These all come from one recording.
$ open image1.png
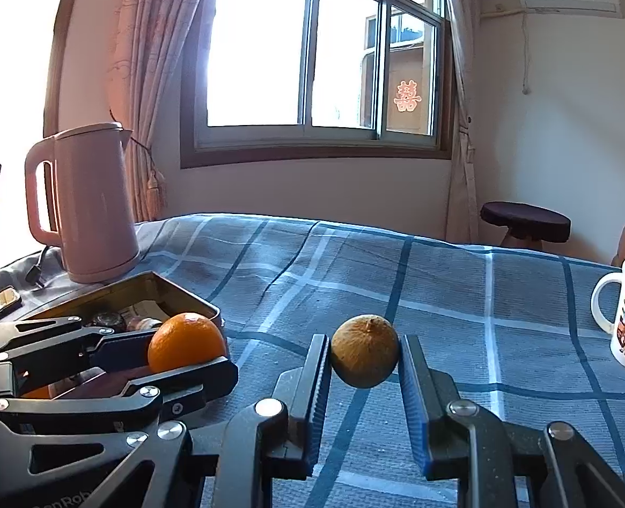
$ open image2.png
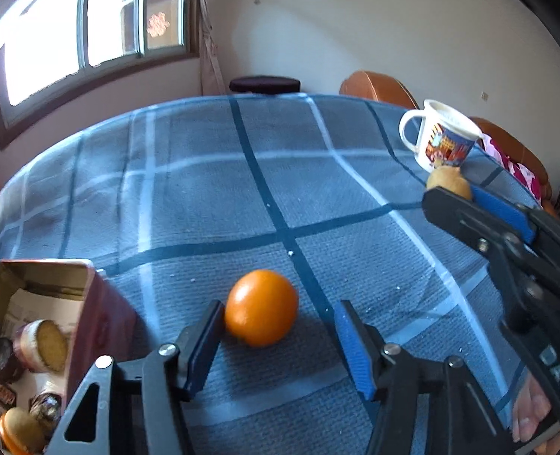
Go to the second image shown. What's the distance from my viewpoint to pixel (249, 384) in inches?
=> Around 4 inches
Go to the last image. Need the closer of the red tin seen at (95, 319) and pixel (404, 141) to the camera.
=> The red tin seen at (95, 319)
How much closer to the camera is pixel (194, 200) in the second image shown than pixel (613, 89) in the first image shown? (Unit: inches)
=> 42 inches
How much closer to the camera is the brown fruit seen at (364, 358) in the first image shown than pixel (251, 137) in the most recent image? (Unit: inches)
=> 5 inches
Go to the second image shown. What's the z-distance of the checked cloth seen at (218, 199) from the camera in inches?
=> Around 7 inches
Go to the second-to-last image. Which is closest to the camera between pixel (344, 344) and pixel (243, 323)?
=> Pixel (344, 344)
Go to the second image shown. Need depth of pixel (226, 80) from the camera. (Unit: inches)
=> Around 78 inches
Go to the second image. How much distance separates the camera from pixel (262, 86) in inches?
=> Around 62 inches
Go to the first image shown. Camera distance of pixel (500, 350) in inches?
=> Around 10 inches
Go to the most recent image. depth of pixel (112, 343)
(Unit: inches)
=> Around 3 inches
